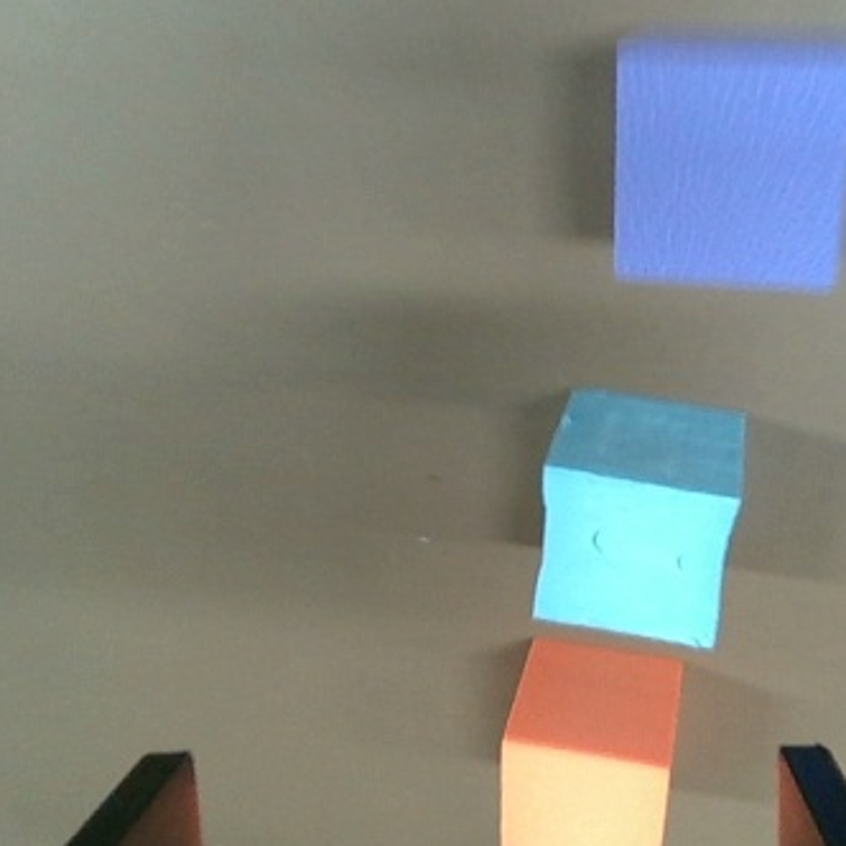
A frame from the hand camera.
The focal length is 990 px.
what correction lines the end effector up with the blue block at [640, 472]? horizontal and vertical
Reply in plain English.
I'd say 4.0cm to the right and 2.0cm up.

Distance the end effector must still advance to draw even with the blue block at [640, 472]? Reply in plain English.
15.8cm forward.

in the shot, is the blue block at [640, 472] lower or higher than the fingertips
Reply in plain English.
In the shot, the blue block at [640, 472] appears higher than the fingertips.

